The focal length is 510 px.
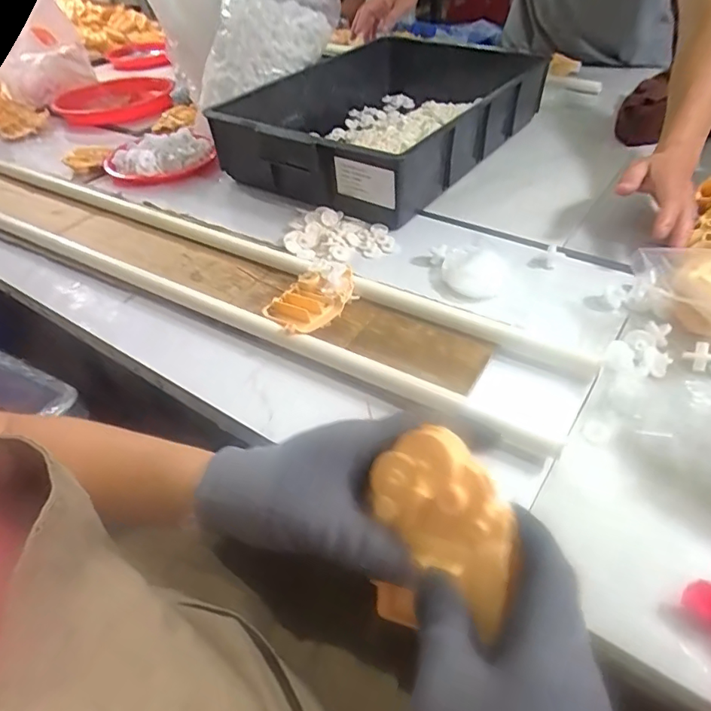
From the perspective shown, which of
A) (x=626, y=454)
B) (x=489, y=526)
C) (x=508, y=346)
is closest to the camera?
(x=489, y=526)

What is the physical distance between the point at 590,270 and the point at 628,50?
0.747m

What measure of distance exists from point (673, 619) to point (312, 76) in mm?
936

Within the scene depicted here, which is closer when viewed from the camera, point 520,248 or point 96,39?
point 520,248

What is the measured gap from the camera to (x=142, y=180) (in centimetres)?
79.9

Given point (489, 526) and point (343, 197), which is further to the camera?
point (343, 197)

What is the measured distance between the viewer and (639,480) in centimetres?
39.1

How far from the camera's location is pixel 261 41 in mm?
817

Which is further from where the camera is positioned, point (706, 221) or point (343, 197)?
point (343, 197)

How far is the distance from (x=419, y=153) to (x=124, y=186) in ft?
1.551

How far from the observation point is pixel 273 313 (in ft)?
1.680

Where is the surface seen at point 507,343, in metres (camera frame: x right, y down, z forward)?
(0.144, -0.012, 0.484)

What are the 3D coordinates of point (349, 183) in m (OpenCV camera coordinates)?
(-0.007, -0.226, 0.672)

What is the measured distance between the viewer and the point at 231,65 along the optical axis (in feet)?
2.781

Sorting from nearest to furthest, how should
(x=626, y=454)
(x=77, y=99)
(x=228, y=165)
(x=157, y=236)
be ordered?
(x=626, y=454) < (x=157, y=236) < (x=228, y=165) < (x=77, y=99)

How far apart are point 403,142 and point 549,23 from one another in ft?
1.673

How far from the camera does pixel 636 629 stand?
0.315 m

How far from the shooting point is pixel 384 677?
1.526ft

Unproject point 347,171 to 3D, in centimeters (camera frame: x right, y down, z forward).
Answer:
(-1.0, -23.8, 66.0)

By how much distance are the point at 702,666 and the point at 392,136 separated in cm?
78.9

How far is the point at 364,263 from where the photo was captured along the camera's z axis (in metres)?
0.634

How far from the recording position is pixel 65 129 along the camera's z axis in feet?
3.706

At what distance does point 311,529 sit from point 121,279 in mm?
469
